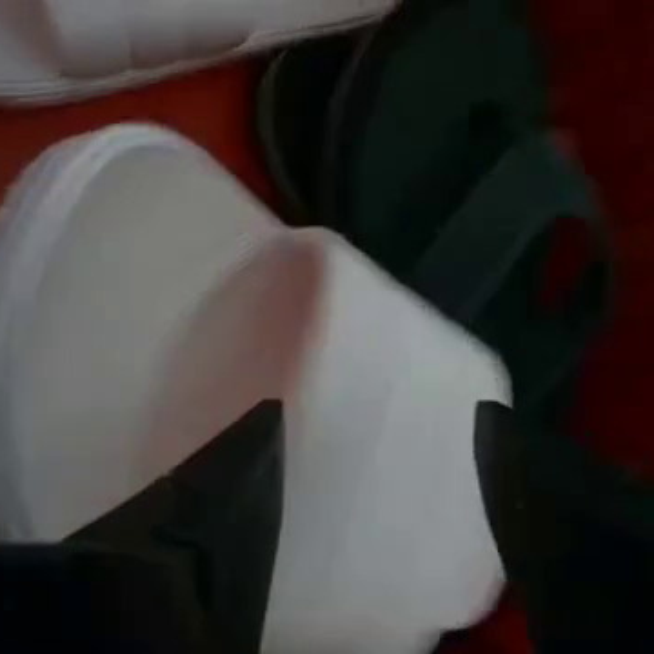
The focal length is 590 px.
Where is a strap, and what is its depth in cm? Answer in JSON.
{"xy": [115, 35], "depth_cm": 21.0}
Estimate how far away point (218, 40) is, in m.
0.24
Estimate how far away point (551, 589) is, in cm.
7.7
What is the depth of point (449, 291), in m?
0.22
